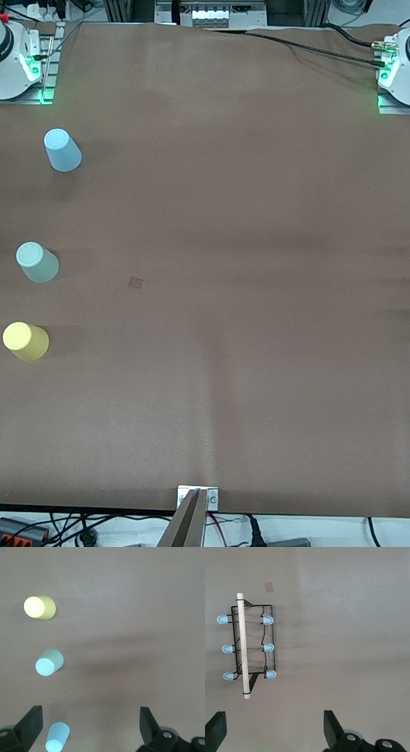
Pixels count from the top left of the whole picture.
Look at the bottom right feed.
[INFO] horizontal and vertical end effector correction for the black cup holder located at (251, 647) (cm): 10.8 to the left and 4.0 up
